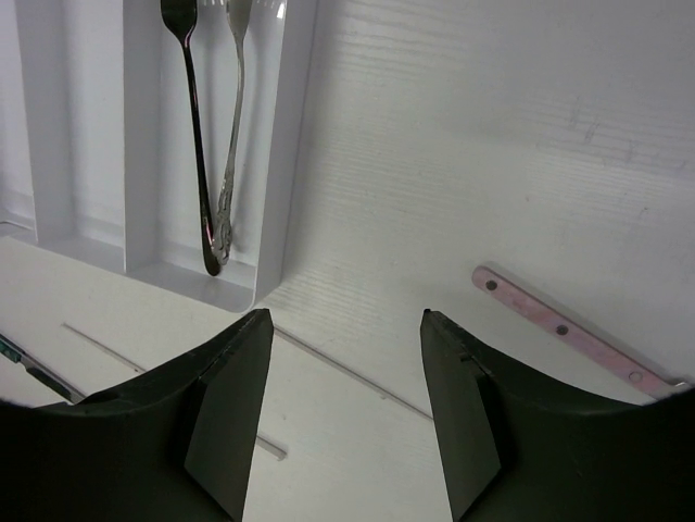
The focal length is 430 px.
the spot at (29, 48) camera distance	277 millimetres.
the spot at (123, 268) vs the spot at (76, 321) closest	The spot at (123, 268).
the spot at (308, 507) vs the spot at (572, 336) farther	The spot at (308, 507).
the spot at (308, 507) ↔ the spot at (572, 336) distance	253 millimetres.
estimated depth of the spot at (544, 46)	206 millimetres.
viewer distance to the spot at (364, 33)	230 millimetres.
